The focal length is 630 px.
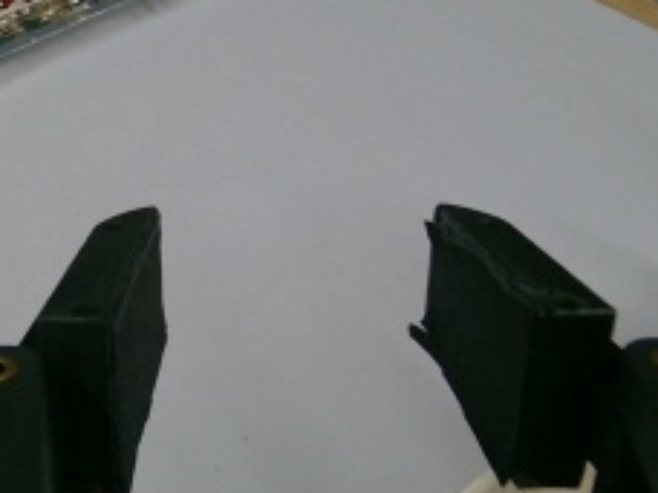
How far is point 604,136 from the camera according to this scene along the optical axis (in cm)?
33.0

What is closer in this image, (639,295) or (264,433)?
(264,433)

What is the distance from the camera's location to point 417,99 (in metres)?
0.339

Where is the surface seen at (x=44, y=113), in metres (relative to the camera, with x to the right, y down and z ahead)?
(-0.148, -0.069, 0.307)

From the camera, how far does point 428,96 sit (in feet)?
1.122

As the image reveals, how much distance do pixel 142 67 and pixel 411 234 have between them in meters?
0.181

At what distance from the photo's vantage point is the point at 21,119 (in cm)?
30.2

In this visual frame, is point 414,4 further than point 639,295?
Yes

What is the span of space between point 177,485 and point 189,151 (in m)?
0.160

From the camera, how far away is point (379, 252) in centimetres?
26.7

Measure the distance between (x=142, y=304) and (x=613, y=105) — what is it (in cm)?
33.0

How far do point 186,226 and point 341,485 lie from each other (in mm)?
123

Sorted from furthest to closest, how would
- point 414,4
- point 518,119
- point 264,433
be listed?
point 414,4, point 518,119, point 264,433

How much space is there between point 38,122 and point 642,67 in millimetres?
334

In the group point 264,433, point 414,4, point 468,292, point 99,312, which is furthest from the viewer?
point 414,4

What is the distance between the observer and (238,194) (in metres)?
0.281

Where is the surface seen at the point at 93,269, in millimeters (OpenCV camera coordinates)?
(-30, 3, 77)

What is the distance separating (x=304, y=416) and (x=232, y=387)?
0.027 meters

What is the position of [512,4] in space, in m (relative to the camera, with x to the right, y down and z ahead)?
(0.117, -0.157, 0.414)

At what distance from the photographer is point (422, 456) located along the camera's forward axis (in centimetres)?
21.2

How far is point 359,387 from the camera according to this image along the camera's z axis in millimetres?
226

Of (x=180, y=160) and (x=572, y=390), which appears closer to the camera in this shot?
(x=572, y=390)

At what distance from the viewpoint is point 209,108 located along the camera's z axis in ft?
1.050
